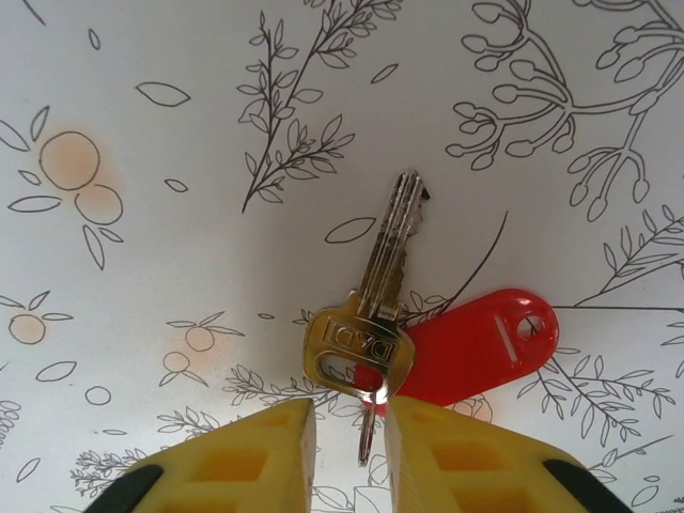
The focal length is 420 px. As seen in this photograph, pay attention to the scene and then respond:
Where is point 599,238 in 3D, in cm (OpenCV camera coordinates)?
(5.5, -0.4, 9.0)

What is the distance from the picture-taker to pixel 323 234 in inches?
3.52

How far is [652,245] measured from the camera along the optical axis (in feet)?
0.30

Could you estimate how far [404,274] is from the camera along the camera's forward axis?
3.64 inches

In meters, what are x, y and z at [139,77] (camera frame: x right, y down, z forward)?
(-0.039, -0.034, 0.079)

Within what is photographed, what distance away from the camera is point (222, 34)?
0.252 feet

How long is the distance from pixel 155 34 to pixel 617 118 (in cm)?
9.0

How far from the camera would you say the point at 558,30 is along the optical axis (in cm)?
7.7

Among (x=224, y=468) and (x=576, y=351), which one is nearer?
(x=224, y=468)

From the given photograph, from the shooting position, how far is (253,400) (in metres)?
0.10

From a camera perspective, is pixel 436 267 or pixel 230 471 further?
pixel 436 267

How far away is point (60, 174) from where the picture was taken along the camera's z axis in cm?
8.5

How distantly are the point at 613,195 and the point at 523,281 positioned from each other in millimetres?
26

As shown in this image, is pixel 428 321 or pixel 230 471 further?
pixel 428 321

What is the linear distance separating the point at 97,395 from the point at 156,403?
0.01 m

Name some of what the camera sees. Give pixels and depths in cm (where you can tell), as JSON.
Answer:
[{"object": "red tag", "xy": [476, 344], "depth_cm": 9.5}, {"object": "thin small ring", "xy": [366, 432]}, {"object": "lone brass key", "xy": [376, 294], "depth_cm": 9.2}]

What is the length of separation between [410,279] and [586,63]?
5.4cm

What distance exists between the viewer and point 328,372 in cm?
9.9
